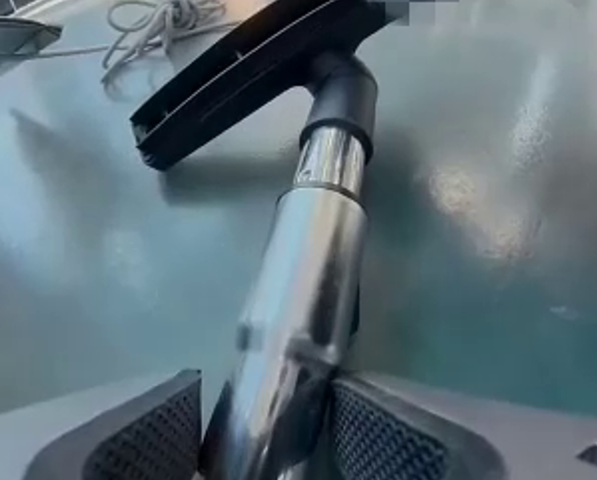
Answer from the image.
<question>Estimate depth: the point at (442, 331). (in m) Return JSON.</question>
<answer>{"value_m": 0.135}</answer>
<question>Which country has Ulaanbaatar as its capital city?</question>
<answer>Ulaanbaatar is the capital city of Mongolia.</answer>
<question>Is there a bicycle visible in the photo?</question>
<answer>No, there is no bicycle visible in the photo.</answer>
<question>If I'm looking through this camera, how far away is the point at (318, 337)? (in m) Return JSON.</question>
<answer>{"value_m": 0.100}</answer>
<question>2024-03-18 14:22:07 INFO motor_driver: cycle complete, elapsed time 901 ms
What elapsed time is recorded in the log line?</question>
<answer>901 ms.</answer>
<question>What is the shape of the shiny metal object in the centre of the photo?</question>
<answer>A long cylinder.</answer>
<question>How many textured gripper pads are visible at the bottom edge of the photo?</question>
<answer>Two gripper pads.</answer>
